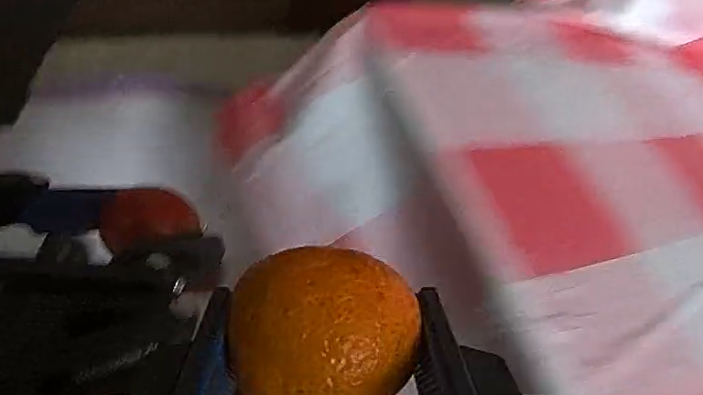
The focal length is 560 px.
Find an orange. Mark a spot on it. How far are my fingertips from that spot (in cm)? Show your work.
Where the fingertips would meet: pixel (329, 322), depth: about 12.9 cm
Orange: pixel (322, 325), depth: about 10.0 cm
Forward = object depth - fingertip depth = 10.0 - 12.9 = -2.9 cm
Right of the fingertips: about -0.1 cm
Down from the fingertips: about -0.8 cm
Distance = sqrt(forward^2 + right^2 + down^2) = sqrt((-2.9)^2 + (-0.1)^2 + (-0.8)^2) = 3.0 cm
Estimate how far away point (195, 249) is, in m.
0.190
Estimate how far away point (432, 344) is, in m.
0.101
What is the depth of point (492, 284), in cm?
16.2
